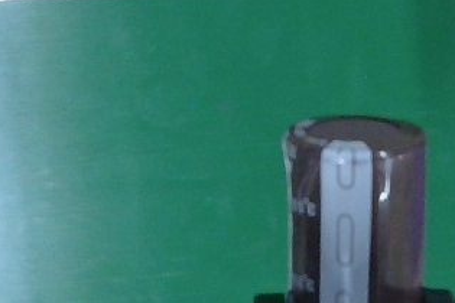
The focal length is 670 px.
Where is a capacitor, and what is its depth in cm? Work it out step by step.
Position in the image: (357, 169)
Endpoints: (291, 252), (422, 252)
Size in pixels = 422 - 291 = 131 px
Physical size ≈ 2.8 cm
Depth = focal length × physical size / size in pixels = 670 × 2.8 / 131 = 14.3 cm
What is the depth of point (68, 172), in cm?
26.8
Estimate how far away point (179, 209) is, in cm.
27.4
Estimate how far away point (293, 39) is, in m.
0.266
